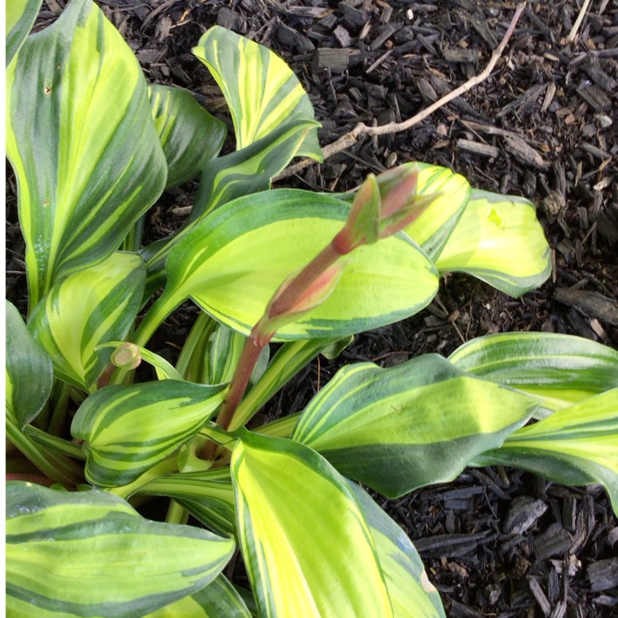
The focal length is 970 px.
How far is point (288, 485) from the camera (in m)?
0.415
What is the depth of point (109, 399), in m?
0.433
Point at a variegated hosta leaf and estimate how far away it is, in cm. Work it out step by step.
Position in the image: (282, 249)
Edges: (168, 261), (435, 276)
Apparent size = sqrt((435 - 168)**2 + (276 - 261)**2) = 267 px
Actual size ~ 12.0 cm
Distance = focal length * actual size / apparent size = 970 * 12.0 / 267 = 43.6 cm
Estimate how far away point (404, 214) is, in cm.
33.2
